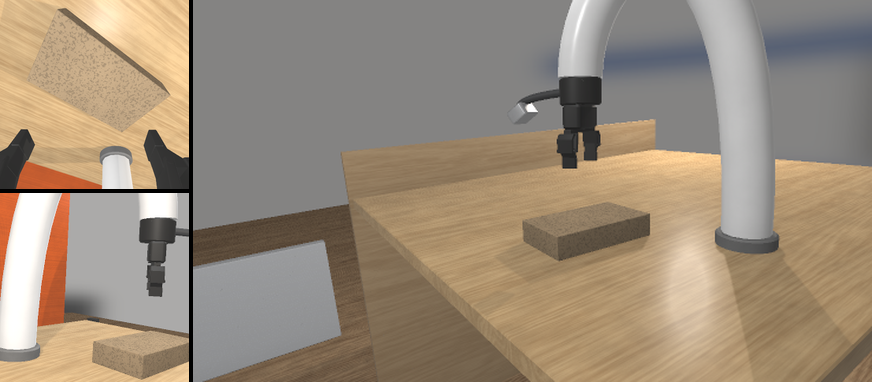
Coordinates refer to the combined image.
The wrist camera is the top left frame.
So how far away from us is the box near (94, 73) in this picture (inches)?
Roughly 7.4 inches
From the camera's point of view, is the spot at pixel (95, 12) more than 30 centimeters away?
No
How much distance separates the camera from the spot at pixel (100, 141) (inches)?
Roughly 13.4 inches
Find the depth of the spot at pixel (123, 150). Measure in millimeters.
Roughly 340 millimeters
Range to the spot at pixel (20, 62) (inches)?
Roughly 9.0 inches
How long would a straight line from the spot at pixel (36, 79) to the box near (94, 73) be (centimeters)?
Roughly 8.9 centimeters
